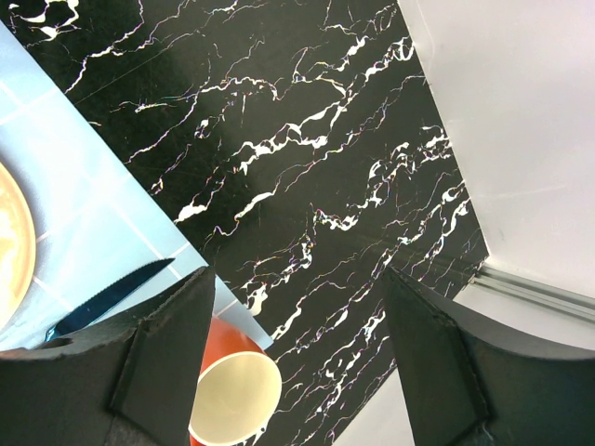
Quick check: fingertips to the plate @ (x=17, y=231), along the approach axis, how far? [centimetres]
Approx. 9.3 centimetres
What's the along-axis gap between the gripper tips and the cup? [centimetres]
Approx. 2.0 centimetres
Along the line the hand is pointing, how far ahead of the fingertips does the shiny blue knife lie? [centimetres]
Approx. 7.6 centimetres
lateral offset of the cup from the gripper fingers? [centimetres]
Left 5.6 centimetres
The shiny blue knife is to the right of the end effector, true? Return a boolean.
False
